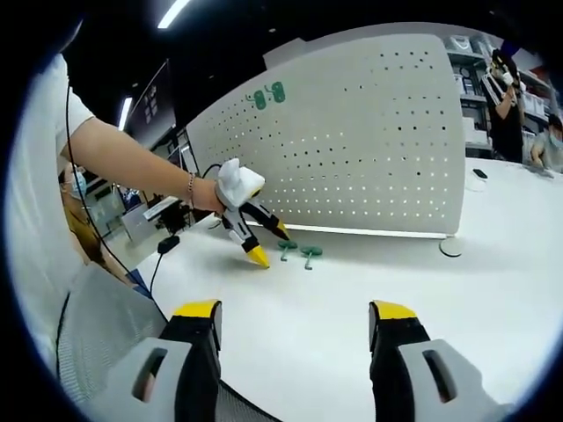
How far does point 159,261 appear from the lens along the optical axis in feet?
1.558

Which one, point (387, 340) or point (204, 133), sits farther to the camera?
point (204, 133)

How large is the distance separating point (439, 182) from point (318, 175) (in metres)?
0.234

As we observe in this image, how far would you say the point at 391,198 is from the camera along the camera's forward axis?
0.303 meters

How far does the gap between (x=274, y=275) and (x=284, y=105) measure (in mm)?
325

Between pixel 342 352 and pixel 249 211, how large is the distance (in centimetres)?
31.3

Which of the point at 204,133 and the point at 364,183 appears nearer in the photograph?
the point at 364,183

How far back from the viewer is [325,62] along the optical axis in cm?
23.5

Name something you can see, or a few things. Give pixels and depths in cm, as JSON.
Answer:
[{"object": "pegboard", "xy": [369, 141], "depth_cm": 27.6}]

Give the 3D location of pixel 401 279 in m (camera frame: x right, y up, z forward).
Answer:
(0.166, -0.096, 0.236)

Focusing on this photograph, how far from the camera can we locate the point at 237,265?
378mm

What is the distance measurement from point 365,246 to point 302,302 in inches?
6.45

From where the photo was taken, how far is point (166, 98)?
539mm

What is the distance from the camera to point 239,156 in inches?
17.62

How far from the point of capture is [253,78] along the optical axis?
314 millimetres

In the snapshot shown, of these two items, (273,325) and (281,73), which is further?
(281,73)

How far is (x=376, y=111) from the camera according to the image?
244 mm

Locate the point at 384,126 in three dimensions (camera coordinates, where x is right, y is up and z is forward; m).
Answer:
(0.150, 0.146, 0.249)
